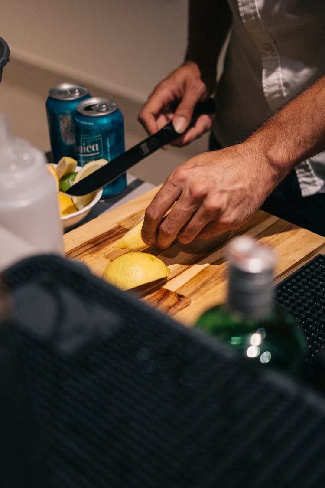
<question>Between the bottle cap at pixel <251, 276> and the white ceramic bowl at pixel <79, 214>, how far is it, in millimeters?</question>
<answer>503 millimetres</answer>
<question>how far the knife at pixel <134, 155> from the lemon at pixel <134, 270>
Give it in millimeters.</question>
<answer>215 millimetres</answer>
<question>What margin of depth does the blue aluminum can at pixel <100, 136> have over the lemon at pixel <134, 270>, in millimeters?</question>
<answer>199 millimetres</answer>
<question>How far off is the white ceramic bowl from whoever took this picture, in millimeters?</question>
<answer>1023 millimetres</answer>
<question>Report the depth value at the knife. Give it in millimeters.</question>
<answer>1063 millimetres</answer>
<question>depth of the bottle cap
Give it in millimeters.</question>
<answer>550 millimetres</answer>
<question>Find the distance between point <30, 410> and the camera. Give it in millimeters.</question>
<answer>564 millimetres</answer>
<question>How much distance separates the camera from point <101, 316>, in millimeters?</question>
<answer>591 millimetres</answer>
